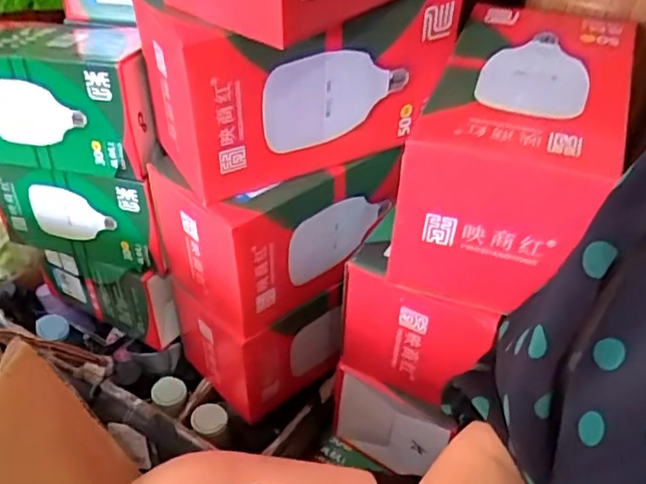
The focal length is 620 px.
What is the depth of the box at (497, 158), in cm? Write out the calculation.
Endpoints: (540, 9), (496, 312)
Actual span ≈ 24.1 cm
Apparent span = sqrt((540 - 496)^2 + (312 - 9)^2) = 306 px
Distance = focal length * actual span / apparent span = 620 * 24.1 / 306 = 48.8 cm
